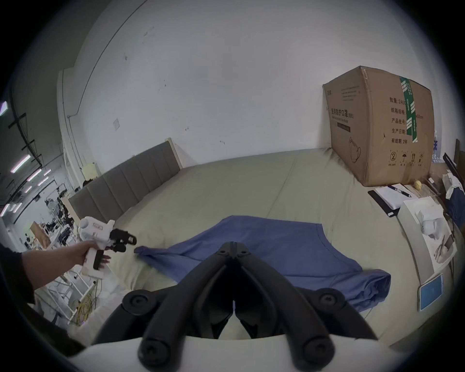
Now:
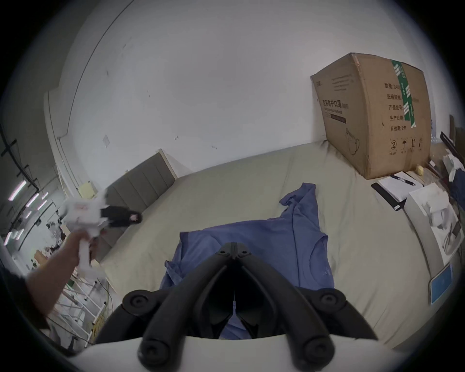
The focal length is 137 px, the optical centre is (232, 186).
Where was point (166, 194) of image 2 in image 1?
[170, 181]
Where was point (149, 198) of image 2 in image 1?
[153, 184]
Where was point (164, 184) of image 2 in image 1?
[169, 172]
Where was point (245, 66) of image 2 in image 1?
[261, 67]
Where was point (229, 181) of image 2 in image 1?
[233, 175]
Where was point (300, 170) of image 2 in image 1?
[302, 172]
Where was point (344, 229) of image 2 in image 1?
[337, 228]
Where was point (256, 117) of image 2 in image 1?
[266, 117]
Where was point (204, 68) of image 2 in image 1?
[221, 64]
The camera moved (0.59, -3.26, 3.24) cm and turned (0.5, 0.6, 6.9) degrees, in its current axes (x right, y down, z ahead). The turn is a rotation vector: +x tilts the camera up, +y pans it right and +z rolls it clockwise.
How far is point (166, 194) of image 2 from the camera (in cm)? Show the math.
Match in image 1: (170, 181)
Lens distortion: small
With the camera's turn undone = (170, 181) rotated by (-0.5, -0.6, -6.9) degrees = (168, 190)
Parallax in y = 190 − 194 = -4 px, too small to triangulate
Estimated depth ≈ 113.4 cm
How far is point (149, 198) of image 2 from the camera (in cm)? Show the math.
Match in image 1: (153, 184)
Lens distortion: too large to triangulate
Estimated depth ≈ 109.4 cm
